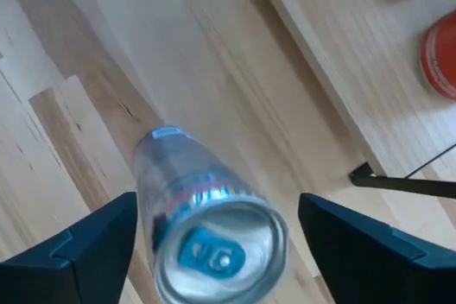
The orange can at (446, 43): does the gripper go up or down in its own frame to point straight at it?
up
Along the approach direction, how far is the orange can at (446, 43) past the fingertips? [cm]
9.6 cm
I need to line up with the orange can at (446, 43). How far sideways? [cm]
14.8 cm to the right
